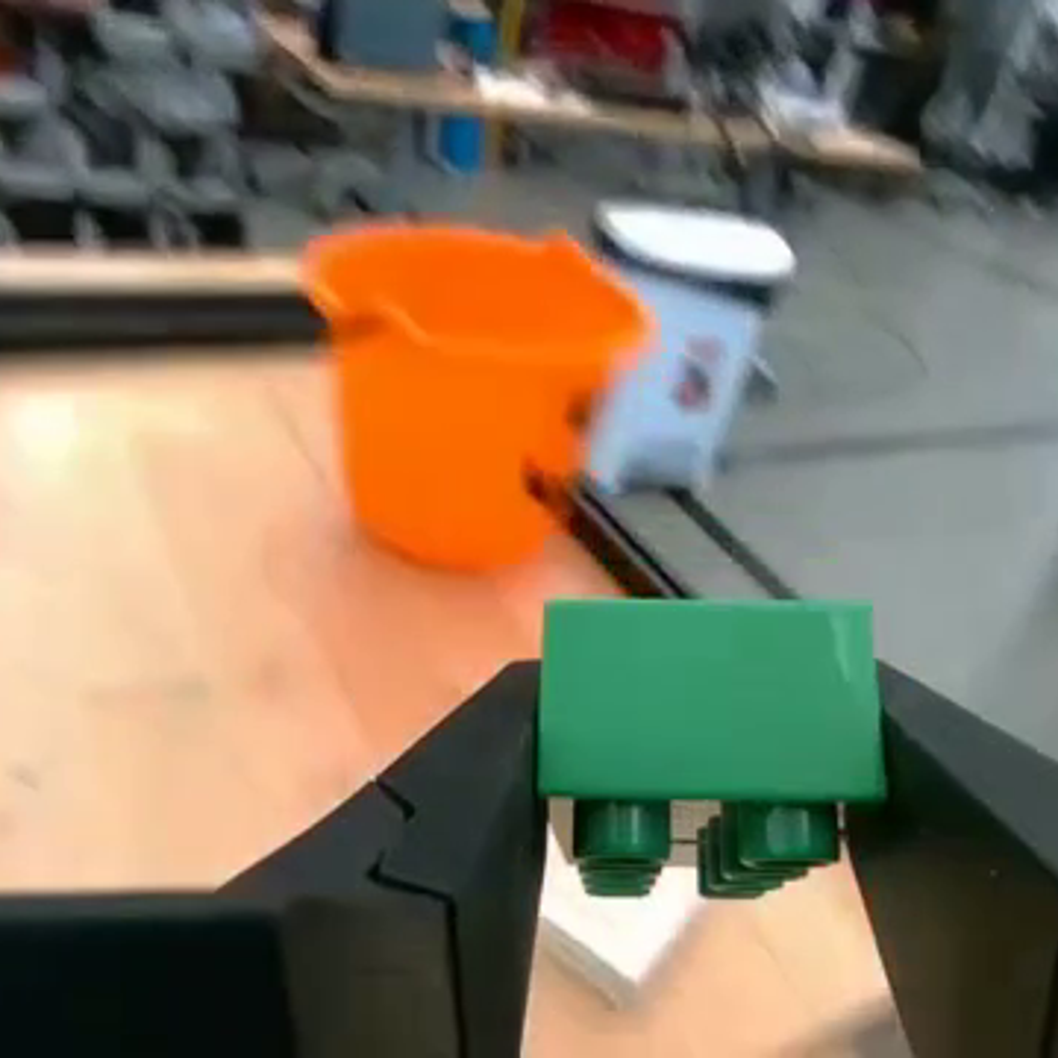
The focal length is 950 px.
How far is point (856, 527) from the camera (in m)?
2.429
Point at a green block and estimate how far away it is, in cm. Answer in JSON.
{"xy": [703, 695], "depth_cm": 8.9}
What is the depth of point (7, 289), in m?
0.624
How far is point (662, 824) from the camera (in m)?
0.088
